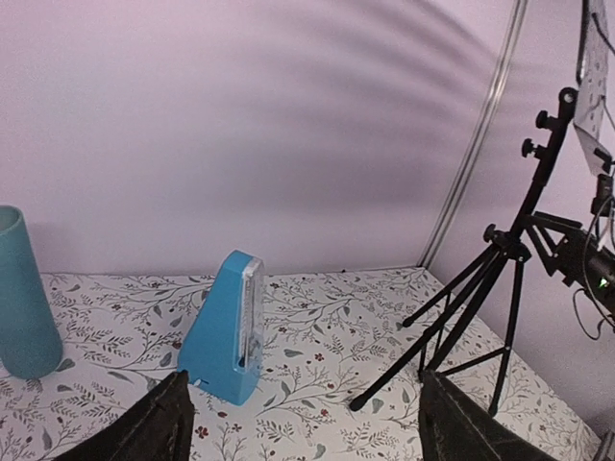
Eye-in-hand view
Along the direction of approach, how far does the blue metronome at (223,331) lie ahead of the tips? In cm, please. 21.1 centimeters.
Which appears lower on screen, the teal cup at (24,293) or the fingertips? The fingertips.
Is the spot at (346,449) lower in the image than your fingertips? Yes.
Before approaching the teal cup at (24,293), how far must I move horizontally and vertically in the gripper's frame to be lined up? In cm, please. Left 30.6 centimeters; down 9.1 centimeters.
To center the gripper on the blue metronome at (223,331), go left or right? Left.
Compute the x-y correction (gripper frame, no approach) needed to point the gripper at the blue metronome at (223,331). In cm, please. Left 9.6 centimeters; down 18.0 centimeters.
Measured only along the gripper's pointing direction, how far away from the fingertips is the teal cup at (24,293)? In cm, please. 14.1 centimeters.
